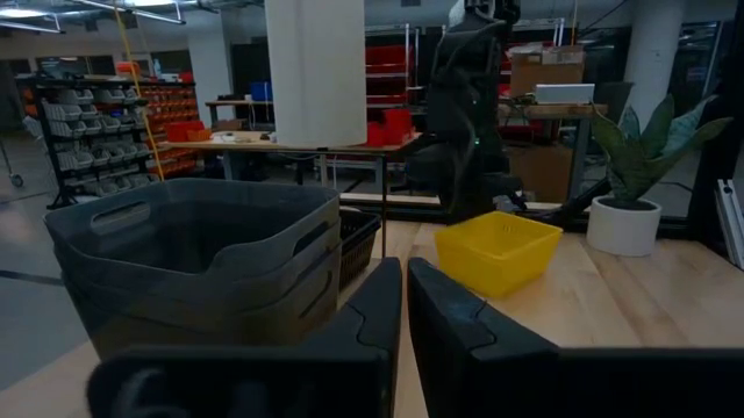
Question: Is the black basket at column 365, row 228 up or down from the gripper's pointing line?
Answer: The gripper should go down.

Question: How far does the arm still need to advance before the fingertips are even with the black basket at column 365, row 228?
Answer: About 32.6 centimetres.

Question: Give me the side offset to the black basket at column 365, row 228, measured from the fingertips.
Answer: Around 2.3 centimetres to the left.

